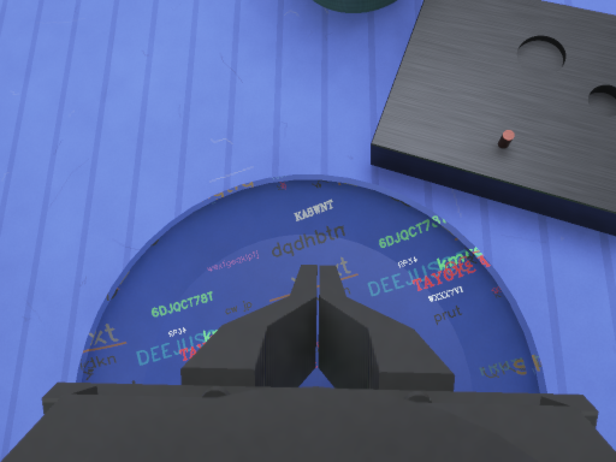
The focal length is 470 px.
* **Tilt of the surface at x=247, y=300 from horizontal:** 0°
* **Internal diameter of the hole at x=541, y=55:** 1.9 cm
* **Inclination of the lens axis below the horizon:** 73°
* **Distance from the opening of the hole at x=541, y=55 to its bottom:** 0.3 cm
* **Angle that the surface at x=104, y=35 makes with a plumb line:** 90°
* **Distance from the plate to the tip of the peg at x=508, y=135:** 0.8 cm
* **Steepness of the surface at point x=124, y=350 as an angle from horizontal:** 24°
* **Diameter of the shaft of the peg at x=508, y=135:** 0.4 cm
